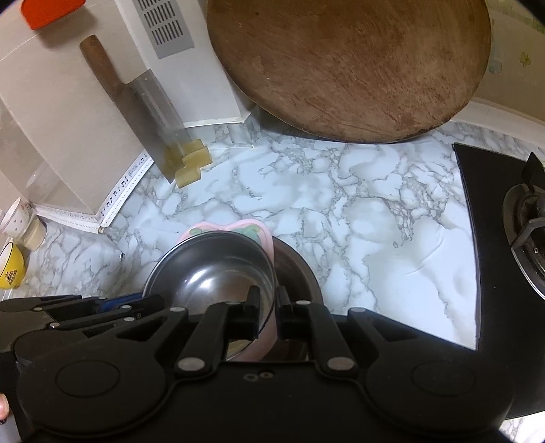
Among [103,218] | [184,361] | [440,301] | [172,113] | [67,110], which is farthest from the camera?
[172,113]

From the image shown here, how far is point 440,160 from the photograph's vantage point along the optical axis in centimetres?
31.4

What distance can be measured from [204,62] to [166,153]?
0.170 m

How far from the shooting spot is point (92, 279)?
0.343 m

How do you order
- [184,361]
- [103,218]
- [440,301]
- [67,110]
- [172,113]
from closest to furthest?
[184,361] < [440,301] < [67,110] < [103,218] < [172,113]

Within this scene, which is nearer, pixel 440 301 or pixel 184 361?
pixel 184 361

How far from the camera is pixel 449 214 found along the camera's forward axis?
0.860ft

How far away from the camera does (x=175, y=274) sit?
19.9 centimetres

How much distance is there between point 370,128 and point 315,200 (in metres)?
0.149

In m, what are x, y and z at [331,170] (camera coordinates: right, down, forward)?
(0.091, -0.089, 0.350)

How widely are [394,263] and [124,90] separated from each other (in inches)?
16.97

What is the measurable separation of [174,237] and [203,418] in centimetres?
33.1

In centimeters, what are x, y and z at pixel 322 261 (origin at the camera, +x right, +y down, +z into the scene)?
(5.9, 3.2, 27.3)

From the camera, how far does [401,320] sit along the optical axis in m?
0.213

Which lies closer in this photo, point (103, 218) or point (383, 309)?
point (383, 309)

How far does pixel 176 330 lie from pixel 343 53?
33.4 centimetres

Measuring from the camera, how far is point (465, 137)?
32.8 centimetres

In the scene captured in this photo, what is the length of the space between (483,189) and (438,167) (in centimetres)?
8.0

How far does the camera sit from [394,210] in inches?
11.28

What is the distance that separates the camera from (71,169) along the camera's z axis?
26.2 cm

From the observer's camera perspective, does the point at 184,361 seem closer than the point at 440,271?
Yes

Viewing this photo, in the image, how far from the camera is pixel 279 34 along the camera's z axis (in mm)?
247

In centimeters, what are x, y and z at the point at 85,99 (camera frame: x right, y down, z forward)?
(-25.7, -18.7, 25.0)
